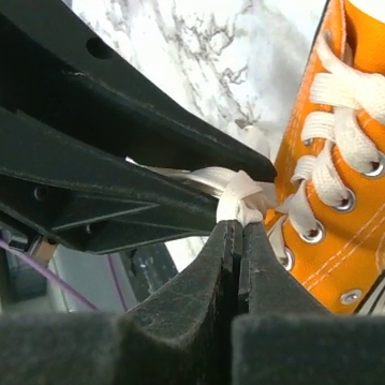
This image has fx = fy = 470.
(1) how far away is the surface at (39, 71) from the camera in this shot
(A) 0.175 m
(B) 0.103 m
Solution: (A) 0.175 m
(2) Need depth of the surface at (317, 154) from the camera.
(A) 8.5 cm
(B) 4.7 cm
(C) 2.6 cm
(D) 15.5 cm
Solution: (D) 15.5 cm
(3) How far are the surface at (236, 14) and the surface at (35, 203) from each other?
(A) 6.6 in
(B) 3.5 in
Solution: (A) 6.6 in
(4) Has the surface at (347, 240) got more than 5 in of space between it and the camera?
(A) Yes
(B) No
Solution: (A) Yes
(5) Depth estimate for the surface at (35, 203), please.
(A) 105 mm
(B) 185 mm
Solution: (B) 185 mm
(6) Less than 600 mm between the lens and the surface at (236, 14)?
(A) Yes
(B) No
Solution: (A) Yes
